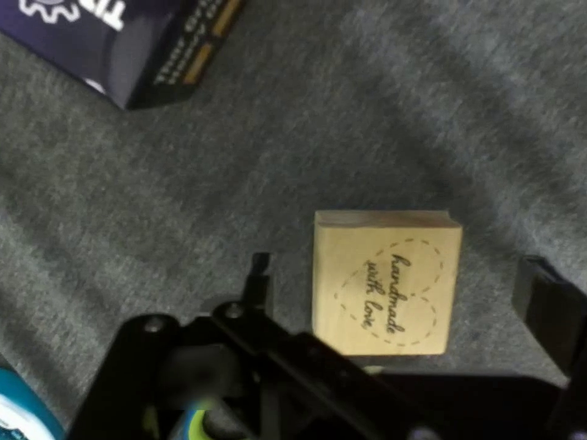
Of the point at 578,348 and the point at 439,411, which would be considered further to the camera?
the point at 578,348

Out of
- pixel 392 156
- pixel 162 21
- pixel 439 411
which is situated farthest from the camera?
pixel 392 156

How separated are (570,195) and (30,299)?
0.213m

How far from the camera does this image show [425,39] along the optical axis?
0.149 metres

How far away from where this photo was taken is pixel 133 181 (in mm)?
166

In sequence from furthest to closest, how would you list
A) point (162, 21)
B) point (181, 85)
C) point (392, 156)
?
1. point (392, 156)
2. point (181, 85)
3. point (162, 21)

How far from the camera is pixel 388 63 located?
0.498 feet

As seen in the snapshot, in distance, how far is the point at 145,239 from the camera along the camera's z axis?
6.83 inches

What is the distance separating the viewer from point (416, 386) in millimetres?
88

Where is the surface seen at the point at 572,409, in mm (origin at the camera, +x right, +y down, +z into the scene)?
(47, 32, 73)

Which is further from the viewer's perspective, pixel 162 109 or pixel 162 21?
pixel 162 109

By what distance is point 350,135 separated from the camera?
0.524 feet

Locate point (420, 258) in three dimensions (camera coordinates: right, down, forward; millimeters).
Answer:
(42, 13, 146)

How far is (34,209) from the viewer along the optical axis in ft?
0.559

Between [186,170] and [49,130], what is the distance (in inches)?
1.90

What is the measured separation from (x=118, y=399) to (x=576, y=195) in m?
0.167

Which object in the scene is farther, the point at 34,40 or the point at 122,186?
the point at 122,186

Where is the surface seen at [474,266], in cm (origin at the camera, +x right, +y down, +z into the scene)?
(7.2, 1.9, 17.5)

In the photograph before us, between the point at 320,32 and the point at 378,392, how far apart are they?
117 millimetres

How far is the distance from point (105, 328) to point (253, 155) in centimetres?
9.4

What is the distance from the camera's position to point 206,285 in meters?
0.179

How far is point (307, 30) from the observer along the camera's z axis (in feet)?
0.489

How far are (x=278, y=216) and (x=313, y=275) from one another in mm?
26
